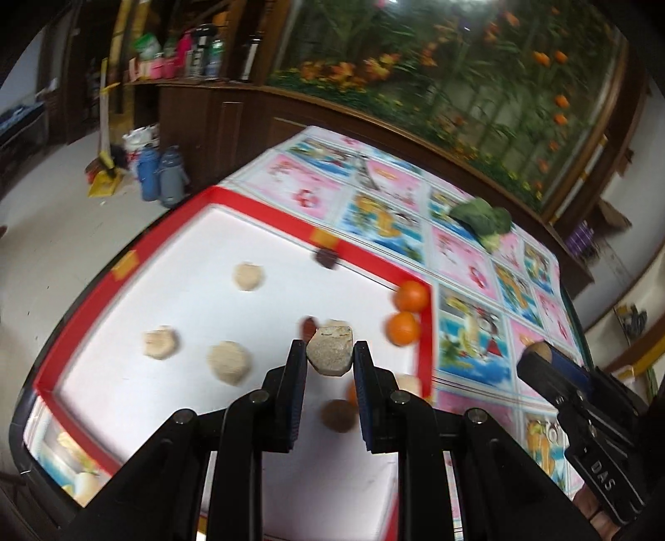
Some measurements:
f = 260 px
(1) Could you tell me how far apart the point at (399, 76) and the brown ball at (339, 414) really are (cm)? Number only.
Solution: 127.6
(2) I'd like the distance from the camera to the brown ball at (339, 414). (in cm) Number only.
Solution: 14.4
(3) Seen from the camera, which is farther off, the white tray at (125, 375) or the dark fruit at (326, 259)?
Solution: dark fruit
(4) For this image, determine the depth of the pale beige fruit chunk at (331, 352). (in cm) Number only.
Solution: 12.6
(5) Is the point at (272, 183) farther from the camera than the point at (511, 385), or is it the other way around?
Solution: point at (272, 183)
